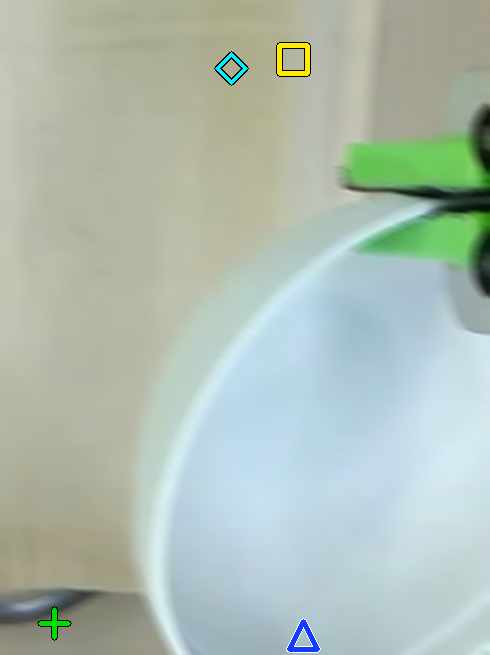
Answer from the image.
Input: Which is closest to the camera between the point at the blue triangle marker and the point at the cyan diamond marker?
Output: point at the blue triangle marker
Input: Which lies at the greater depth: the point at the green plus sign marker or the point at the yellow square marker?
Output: point at the green plus sign marker
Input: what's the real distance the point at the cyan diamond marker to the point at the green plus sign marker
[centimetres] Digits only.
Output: 34.4
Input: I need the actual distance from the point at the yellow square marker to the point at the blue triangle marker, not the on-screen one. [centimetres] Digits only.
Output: 28.5
